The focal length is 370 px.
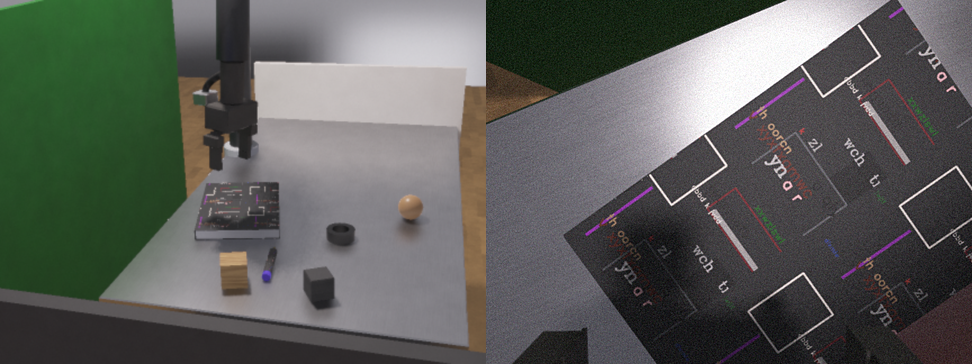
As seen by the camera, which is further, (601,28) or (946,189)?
(601,28)

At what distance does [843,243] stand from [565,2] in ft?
1.964

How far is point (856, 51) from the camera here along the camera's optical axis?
211 millimetres

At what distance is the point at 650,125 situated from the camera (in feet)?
0.766

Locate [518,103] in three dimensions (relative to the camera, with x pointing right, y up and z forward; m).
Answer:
(-0.569, 0.212, 1.000)

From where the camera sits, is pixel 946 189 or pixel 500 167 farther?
pixel 500 167

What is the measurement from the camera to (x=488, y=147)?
0.235 metres

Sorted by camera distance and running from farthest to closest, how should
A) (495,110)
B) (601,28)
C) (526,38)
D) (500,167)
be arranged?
1. (495,110)
2. (601,28)
3. (526,38)
4. (500,167)

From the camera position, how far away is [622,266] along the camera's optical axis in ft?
0.713

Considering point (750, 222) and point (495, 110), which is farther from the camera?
point (495, 110)

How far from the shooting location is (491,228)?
237mm

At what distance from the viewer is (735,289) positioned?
21.7cm

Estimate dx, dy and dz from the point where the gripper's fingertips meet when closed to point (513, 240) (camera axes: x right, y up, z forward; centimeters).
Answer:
(-13.5, 1.5, 12.9)

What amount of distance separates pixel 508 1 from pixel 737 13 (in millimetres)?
527

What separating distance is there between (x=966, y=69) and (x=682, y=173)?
187 millimetres

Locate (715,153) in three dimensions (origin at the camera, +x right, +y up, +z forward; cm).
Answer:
(-0.8, 1.6, 21.4)

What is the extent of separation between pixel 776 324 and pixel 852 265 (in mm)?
56

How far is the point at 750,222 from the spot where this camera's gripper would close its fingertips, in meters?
0.112

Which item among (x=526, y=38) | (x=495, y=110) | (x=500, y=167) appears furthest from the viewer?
(x=495, y=110)

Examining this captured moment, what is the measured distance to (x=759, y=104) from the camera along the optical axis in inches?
8.38

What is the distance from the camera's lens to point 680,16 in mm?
803

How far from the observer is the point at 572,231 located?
0.217 metres

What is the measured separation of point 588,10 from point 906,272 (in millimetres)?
652

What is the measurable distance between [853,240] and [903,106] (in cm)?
8.2

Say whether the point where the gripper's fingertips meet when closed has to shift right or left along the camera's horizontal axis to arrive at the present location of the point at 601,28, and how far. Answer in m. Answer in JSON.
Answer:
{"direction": "left", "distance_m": 0.245}

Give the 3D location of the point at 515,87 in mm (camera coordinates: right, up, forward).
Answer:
(-577, 255, 998)
